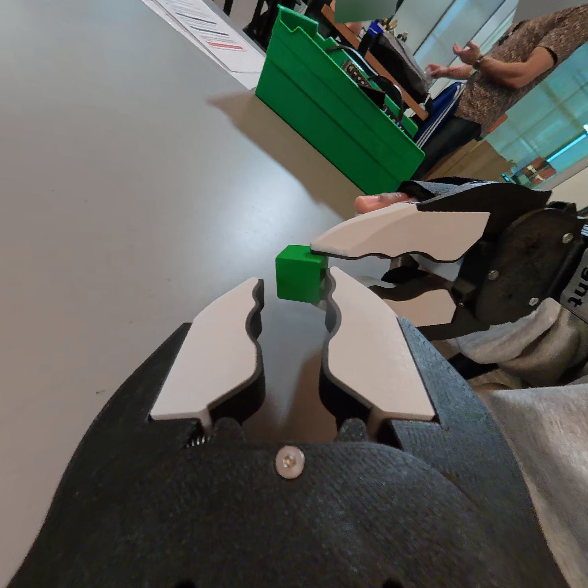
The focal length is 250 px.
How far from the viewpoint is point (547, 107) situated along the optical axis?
436.5 centimetres

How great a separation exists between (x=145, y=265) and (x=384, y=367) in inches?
6.07

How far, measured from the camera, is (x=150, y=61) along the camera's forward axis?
27.9 cm

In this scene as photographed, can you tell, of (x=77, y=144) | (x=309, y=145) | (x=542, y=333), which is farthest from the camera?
(x=309, y=145)

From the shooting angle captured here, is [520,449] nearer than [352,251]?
No

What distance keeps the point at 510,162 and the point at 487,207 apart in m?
4.755

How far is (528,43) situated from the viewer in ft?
4.425

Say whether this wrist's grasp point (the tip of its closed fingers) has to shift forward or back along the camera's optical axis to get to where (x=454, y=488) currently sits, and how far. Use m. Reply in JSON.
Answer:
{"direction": "back", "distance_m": 0.098}

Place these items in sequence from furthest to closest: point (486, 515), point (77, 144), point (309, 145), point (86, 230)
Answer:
point (309, 145)
point (77, 144)
point (86, 230)
point (486, 515)

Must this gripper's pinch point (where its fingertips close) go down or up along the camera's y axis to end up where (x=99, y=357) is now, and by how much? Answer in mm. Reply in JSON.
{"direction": "down", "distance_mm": 41}

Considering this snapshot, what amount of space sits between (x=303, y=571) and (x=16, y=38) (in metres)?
0.359

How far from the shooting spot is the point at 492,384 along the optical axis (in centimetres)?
34.0

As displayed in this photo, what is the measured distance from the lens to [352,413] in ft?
0.224

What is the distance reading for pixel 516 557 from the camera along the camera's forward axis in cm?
4.1

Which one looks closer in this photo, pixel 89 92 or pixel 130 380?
pixel 130 380

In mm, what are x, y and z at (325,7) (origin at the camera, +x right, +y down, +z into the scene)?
(156, -1407, 1213)

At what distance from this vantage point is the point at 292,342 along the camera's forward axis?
191 mm

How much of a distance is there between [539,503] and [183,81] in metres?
0.538

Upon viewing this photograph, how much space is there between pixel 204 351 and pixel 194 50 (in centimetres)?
47.1

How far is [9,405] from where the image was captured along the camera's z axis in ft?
0.323

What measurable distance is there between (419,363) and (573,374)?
0.376 m

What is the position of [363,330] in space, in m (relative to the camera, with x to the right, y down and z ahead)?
(0.025, 0.013, 0.088)

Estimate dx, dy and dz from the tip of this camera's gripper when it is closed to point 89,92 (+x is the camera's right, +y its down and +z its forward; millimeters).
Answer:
(-169, -159, 62)

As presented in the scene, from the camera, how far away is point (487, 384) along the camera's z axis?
34.3 cm

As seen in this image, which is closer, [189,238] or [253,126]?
[189,238]

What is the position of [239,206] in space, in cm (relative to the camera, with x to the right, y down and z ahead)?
(-5.2, -8.5, 23.9)

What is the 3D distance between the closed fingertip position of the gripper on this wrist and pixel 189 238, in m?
0.096
